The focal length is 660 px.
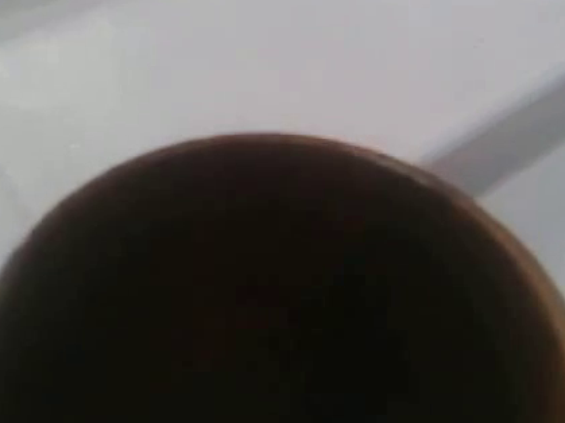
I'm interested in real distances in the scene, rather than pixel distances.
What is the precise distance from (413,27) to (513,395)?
0.655ft

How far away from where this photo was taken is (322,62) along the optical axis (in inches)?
9.75

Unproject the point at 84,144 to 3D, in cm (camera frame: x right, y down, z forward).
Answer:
(-6.6, -2.2, 21.6)

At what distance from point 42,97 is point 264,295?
155mm

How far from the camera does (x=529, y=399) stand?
0.09 meters

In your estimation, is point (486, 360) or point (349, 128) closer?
point (486, 360)

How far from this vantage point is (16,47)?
9.98 inches

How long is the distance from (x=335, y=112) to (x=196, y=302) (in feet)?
0.43

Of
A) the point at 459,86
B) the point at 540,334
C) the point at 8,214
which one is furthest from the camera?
the point at 459,86

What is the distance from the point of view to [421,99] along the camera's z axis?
0.23 meters

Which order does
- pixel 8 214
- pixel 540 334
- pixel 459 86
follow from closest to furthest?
1. pixel 540 334
2. pixel 8 214
3. pixel 459 86

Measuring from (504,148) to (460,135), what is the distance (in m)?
0.01

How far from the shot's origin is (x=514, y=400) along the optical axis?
90mm

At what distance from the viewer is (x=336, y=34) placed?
0.26 m

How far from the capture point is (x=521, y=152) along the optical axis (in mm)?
215

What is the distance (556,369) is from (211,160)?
0.05m

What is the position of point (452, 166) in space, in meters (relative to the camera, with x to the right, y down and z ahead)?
(0.052, -0.014, 0.210)

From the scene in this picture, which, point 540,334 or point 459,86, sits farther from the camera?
point 459,86

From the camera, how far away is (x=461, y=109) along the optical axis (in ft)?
0.75

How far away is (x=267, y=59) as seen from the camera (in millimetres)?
249

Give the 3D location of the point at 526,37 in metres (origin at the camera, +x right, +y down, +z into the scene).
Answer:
(0.092, -0.067, 0.258)

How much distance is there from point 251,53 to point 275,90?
2.5 centimetres

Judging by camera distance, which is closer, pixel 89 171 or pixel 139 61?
pixel 89 171
